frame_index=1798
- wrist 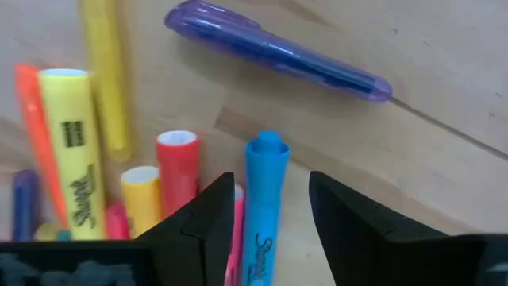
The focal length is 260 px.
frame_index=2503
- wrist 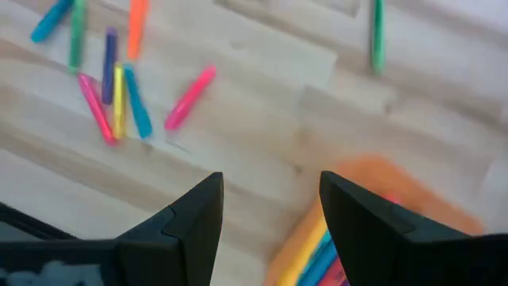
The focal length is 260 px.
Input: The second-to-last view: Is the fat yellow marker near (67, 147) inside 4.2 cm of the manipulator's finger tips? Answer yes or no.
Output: No.
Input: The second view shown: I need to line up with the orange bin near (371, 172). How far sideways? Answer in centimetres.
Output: 12.0 cm right to line up with the orange bin near (371, 172).
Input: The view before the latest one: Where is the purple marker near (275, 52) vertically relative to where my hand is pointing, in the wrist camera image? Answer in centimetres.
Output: That's 5.3 cm up, gripper frame.
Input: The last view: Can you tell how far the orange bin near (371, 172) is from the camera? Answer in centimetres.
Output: About 28.4 cm.
